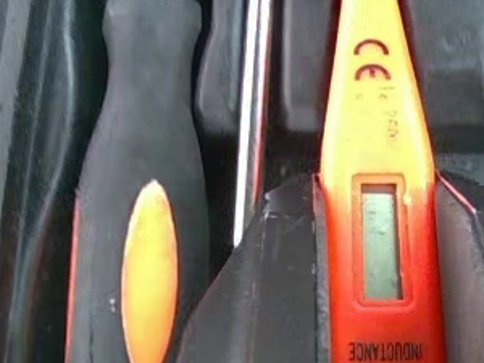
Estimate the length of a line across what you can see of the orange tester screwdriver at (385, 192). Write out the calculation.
Physical size ≈ 1.6 cm
Endpoints: (323, 194), (433, 191)
Size in the image = √((433 - 323)² + (194 - 191)²) = 110 px
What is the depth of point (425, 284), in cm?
8.5
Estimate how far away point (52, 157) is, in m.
0.112
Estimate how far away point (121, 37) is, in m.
0.114
